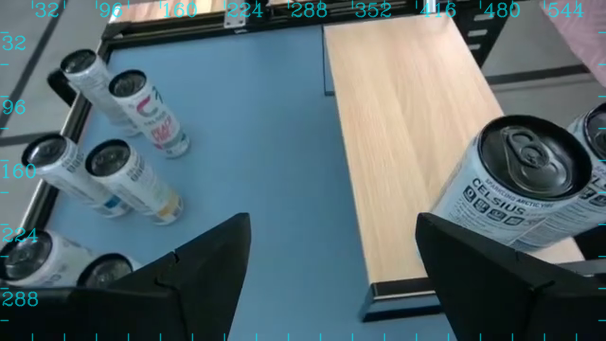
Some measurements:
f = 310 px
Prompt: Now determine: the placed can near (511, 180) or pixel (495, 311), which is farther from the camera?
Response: the placed can near (511, 180)

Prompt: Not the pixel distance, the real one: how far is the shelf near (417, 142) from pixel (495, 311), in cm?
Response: 34.3 cm

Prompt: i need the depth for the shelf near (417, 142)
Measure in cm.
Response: 38.9 cm

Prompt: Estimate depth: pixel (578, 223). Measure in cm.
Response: 21.2 cm

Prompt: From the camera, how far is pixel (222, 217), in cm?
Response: 52.1 cm

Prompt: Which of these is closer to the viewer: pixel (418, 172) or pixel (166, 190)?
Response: pixel (418, 172)

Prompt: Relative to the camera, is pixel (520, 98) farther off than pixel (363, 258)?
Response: yes

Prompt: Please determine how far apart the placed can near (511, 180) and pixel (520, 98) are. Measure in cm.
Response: 163.5 cm

